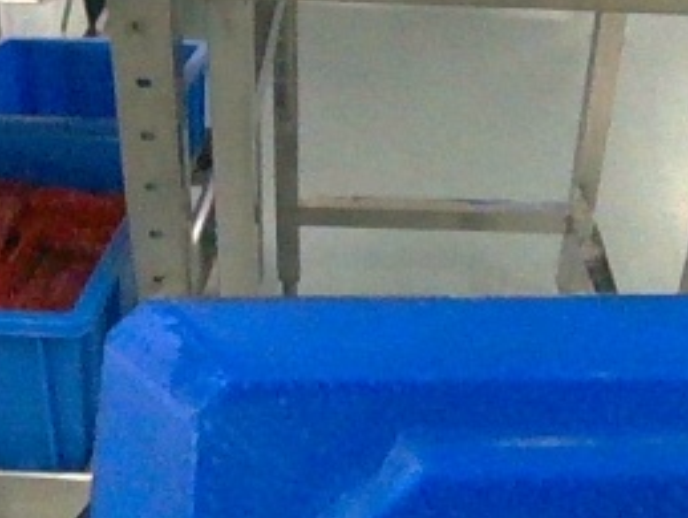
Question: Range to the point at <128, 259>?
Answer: 41.7 inches

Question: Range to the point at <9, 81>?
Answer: 66.5 inches

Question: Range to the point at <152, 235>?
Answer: 38.3 inches

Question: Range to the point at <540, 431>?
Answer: 2.6 inches

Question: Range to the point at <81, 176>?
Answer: 52.8 inches

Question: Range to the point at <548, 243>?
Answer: 80.1 inches

